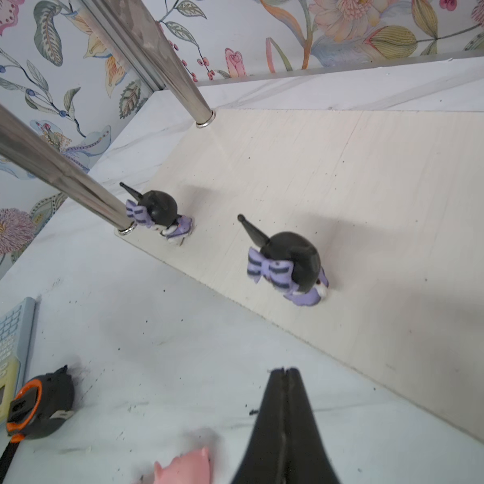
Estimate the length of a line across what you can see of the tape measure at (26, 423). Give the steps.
Physical size: about 4.6 cm
Edge pixels: (9, 406), (40, 437)
Apparent size = sqrt((40 - 9)^2 + (437 - 406)^2) = 44 px
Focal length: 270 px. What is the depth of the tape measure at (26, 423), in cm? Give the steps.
Depth = focal length * physical size / apparent size = 270 * 4.6 / 44 = 28.2 cm
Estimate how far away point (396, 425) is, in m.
0.18
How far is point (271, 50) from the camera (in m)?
0.50
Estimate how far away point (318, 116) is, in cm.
27.6
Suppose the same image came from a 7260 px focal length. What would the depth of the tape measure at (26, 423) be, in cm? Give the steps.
Depth = focal length * physical size / apparent size = 7260 * 4.6 / 44 = 759.0 cm
